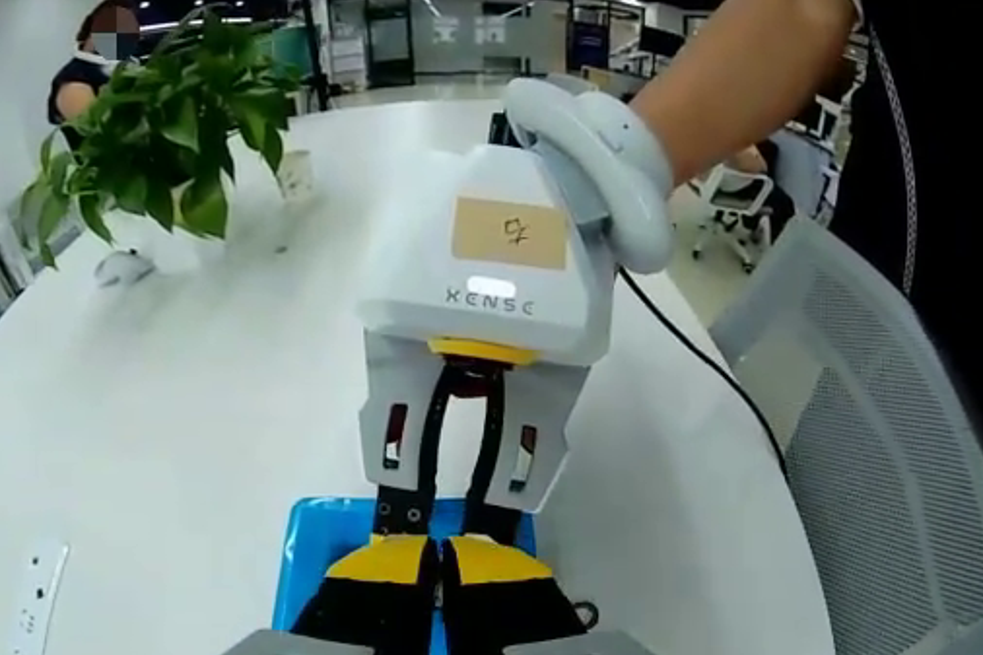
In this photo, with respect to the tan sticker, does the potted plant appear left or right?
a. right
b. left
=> b. left
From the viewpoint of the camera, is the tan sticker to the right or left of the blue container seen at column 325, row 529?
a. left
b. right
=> b. right
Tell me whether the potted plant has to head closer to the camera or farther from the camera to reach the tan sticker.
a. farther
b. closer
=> b. closer
